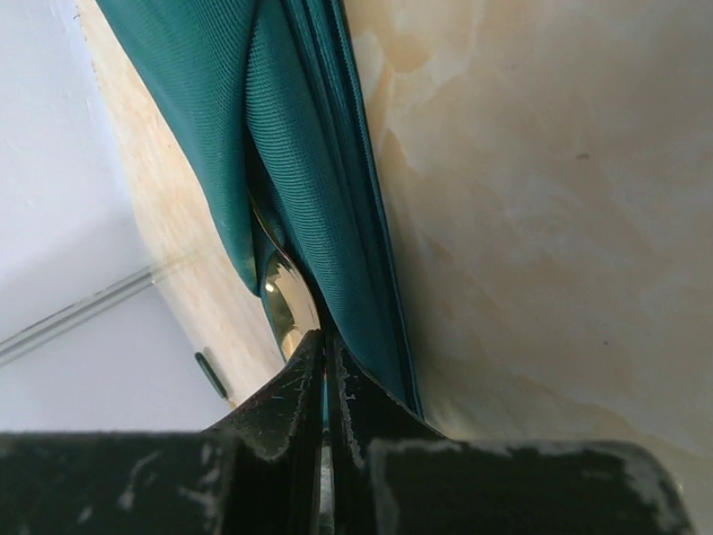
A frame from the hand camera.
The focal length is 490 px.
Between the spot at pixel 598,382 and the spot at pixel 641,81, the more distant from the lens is the spot at pixel 598,382.
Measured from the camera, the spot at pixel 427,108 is 74 mm away.
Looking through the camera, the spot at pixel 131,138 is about 313 mm away.
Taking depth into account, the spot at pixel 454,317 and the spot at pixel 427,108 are 42 mm apart.
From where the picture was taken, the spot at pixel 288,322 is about 146 mm away.
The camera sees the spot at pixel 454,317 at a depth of 98 mm.
